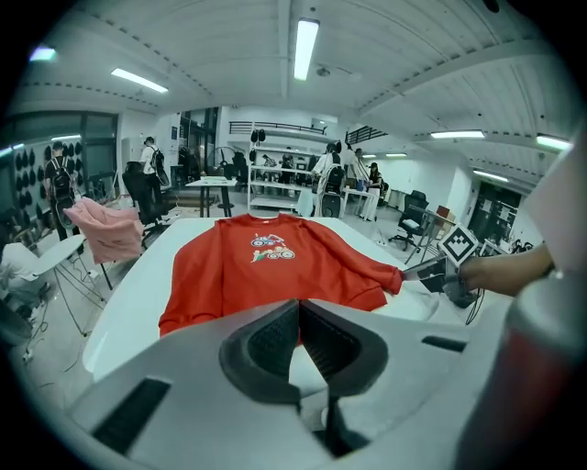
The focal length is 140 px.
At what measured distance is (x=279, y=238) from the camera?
1.497 feet

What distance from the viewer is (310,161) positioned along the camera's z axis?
9.460 feet

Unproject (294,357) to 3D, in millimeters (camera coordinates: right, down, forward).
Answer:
(-2, 177, 155)

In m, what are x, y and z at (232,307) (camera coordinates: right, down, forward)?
(-0.111, 0.131, 0.211)

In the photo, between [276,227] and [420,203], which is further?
[420,203]

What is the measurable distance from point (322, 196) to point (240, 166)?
2759 millimetres

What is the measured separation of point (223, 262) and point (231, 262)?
0.77 inches

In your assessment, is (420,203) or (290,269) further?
(420,203)

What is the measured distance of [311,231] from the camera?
498 millimetres

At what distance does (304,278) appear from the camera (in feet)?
0.98

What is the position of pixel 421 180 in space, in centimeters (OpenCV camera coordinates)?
(454.6, -186.4, 381.9)

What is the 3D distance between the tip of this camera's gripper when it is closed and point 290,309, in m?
0.02

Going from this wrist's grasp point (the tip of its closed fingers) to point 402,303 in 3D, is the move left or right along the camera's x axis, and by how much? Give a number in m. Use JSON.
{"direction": "right", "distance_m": 0.236}

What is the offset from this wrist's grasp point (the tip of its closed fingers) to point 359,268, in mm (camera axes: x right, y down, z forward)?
(151, 38, 209)

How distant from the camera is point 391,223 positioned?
369.4 centimetres

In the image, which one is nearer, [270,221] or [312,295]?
[312,295]

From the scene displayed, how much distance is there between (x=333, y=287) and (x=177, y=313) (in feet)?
0.96

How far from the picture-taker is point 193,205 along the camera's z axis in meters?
2.99

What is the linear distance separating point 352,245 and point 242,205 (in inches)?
136.93

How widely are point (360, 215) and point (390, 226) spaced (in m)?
0.92

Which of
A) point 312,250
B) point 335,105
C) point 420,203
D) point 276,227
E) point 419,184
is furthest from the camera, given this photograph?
point 419,184

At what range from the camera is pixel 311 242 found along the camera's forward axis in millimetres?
448

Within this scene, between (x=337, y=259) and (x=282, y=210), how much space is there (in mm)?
3134

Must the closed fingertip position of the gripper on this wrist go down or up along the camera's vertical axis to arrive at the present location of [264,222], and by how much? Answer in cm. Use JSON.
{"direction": "up", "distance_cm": 9.0}

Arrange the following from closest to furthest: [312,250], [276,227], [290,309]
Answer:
1. [290,309]
2. [312,250]
3. [276,227]

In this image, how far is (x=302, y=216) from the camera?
2744 mm

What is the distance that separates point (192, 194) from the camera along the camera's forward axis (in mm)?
3502
